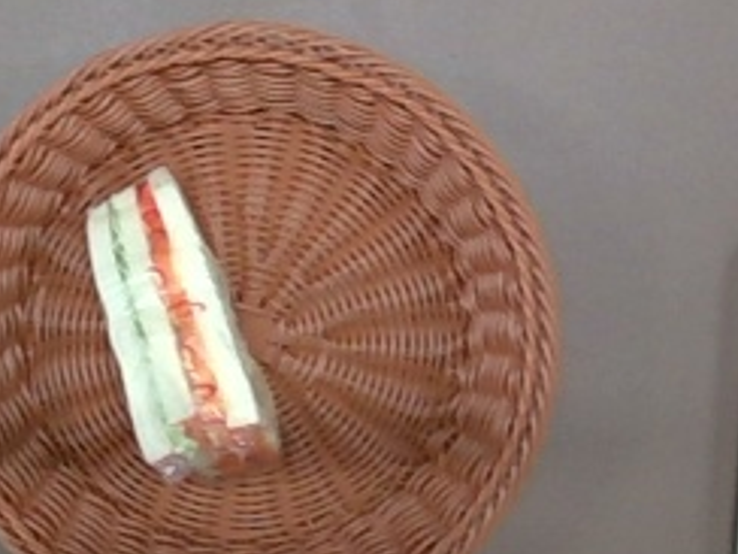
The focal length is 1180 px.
The round reddish-brown wicker basket near (370, 228) vs the triangular white-bread sandwich near (195, 389): smaller in real life is the triangular white-bread sandwich.
If the robot picked up the triangular white-bread sandwich near (195, 389), it would carry it to the round reddish-brown wicker basket near (370, 228) by moving it to the right in the frame.
Vertical direction of the triangular white-bread sandwich near (195, 389) from the round reddish-brown wicker basket near (370, 228) in the frame: down
